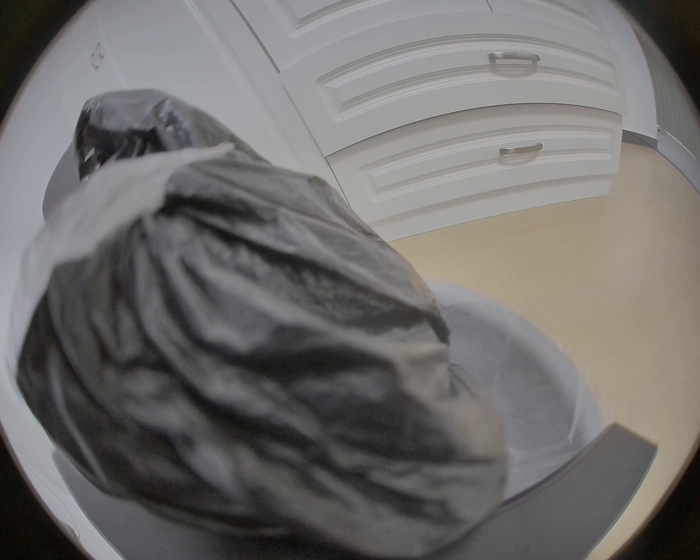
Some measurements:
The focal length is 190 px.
Using depth, how far is the point at x=447, y=162 from the point at x=482, y=273? I need it in m.
=> 0.231
Measured from the camera, is the point at x=482, y=273 farther than the point at x=412, y=247? Yes or no?
=> No
From where the camera stands, is the point at x=496, y=288 or the point at x=364, y=164 closer?
=> point at x=496, y=288
the camera and the point at x=447, y=162 more than 0.1 metres apart? Yes or no?
=> Yes
How far does the camera sit from the point at x=470, y=278? I need it in m.
=> 0.329
Say how far the point at x=249, y=131 is from the point at x=412, y=247. I need it in m.
=> 0.451
